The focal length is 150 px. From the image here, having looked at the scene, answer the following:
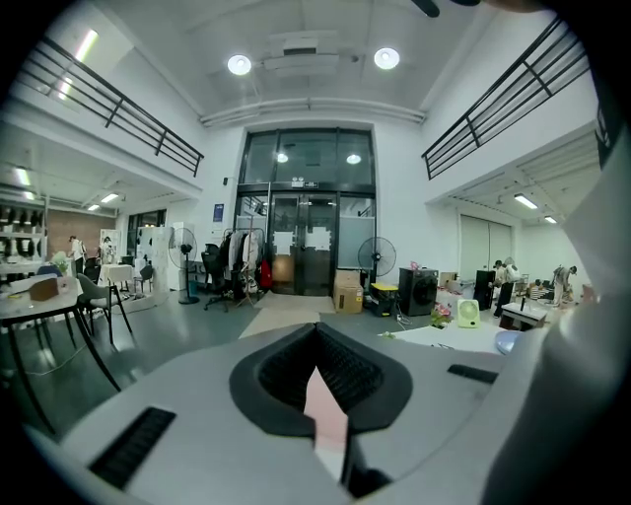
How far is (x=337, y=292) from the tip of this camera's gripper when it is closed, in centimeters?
284.6

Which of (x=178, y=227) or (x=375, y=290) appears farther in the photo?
(x=178, y=227)

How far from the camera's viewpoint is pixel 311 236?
3769 millimetres

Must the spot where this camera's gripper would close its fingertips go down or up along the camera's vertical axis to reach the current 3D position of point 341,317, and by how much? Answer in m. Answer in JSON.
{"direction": "down", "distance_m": 1.170}

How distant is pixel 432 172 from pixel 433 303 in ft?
10.631

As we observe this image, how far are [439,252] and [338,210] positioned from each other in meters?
2.894

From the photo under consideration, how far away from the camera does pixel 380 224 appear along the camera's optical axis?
11.227ft

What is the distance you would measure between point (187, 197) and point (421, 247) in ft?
21.298

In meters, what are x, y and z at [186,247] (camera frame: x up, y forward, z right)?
(0.081, 2.588, -2.687)

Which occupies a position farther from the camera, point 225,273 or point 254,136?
point 254,136

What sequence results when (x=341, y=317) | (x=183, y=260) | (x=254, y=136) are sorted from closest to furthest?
(x=341, y=317) → (x=183, y=260) → (x=254, y=136)

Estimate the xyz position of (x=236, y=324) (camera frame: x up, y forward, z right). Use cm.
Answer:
(-116.0, 207.5, -124.3)

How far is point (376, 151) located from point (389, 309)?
3.886 m

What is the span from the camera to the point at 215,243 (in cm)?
356.6

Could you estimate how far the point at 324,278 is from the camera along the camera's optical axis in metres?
3.756

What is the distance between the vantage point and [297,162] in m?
3.827

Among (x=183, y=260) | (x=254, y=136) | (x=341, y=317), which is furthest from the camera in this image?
(x=254, y=136)

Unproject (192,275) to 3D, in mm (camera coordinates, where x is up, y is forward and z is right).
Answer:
(-707, 3548, -3472)

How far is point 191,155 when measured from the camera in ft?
10.296

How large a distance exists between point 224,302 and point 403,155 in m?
5.620

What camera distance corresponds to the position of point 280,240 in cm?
382.8

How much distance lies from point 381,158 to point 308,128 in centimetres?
235.3

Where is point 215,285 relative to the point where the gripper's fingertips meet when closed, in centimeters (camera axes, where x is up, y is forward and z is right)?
(-58.1, 230.0, -182.1)

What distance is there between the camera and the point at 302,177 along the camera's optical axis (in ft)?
12.517

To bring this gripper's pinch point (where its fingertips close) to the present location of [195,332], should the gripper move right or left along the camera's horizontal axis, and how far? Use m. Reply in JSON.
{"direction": "left", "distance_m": 1.687}

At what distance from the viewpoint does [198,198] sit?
3.576m
